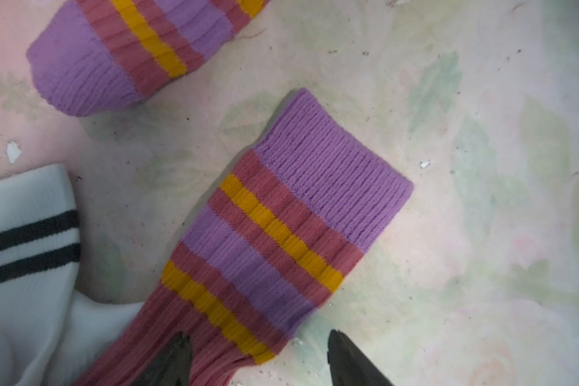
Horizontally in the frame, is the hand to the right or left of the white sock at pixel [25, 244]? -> right
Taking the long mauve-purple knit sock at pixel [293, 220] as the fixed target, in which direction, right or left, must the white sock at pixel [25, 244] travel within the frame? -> right
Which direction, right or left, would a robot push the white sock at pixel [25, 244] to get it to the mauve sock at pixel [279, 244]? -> right
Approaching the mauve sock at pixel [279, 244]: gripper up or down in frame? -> up
